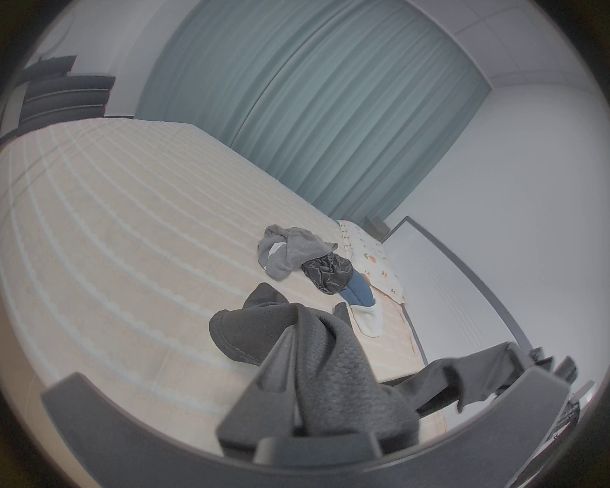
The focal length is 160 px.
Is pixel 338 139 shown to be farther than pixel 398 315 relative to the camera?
Yes

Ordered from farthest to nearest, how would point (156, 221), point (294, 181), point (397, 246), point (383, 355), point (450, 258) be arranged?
point (294, 181), point (397, 246), point (450, 258), point (383, 355), point (156, 221)

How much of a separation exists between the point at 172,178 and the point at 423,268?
1344 millimetres

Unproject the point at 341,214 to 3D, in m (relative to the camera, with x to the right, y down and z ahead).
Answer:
(0.388, -0.303, 1.671)

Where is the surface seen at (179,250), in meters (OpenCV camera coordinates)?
(-0.277, 0.014, 0.313)

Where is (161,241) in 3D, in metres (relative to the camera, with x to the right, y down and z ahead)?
(-0.314, -0.004, 0.291)

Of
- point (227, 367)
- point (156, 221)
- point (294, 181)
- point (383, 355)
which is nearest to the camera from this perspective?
point (227, 367)

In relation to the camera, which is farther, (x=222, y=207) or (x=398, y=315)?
(x=398, y=315)

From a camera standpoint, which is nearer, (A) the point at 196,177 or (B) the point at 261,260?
(B) the point at 261,260

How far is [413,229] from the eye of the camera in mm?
1161

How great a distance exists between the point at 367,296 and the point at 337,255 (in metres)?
0.187

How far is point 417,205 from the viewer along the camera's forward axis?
4.253 feet

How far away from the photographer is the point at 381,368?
42.0 centimetres

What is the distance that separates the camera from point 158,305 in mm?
212

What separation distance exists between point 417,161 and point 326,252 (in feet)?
5.071

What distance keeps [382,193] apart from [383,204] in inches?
4.75

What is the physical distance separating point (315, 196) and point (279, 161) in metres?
0.481

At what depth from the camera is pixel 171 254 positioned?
0.953ft

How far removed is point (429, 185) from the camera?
1.264 m

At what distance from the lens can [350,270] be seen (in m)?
0.573

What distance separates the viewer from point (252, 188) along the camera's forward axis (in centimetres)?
81.4

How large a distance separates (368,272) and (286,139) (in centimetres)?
130.0

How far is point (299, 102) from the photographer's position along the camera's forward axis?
1.158 meters
